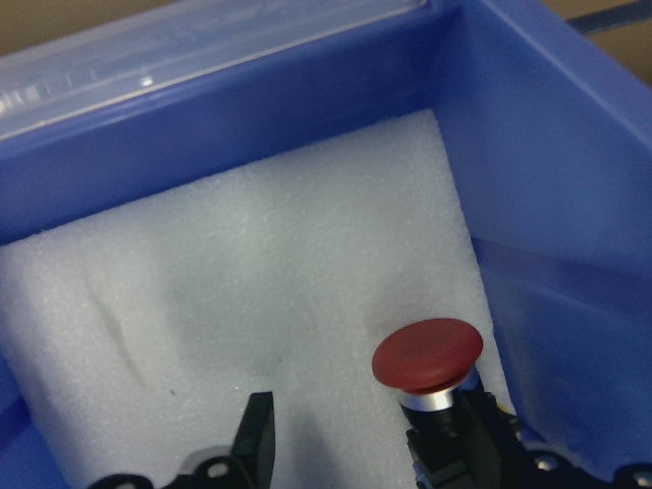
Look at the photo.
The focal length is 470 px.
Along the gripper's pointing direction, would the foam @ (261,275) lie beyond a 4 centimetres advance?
no
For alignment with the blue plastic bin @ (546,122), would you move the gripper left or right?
right
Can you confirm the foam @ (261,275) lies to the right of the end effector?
no
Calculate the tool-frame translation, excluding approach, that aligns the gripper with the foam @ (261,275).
left: 3.7 centimetres, up: 4.5 centimetres
